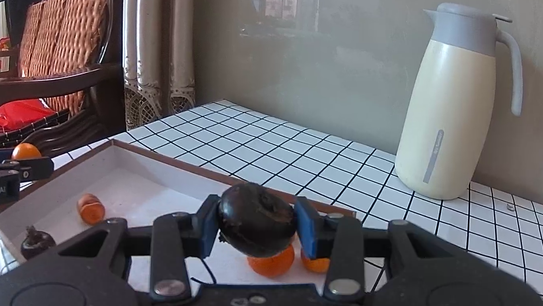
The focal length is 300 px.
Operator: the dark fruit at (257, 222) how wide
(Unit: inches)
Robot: Approximately 1.4 inches.
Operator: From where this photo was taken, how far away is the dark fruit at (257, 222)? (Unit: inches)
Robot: It's about 4.6 inches away.
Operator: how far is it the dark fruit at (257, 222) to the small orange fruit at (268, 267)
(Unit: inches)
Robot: ~5.9 inches
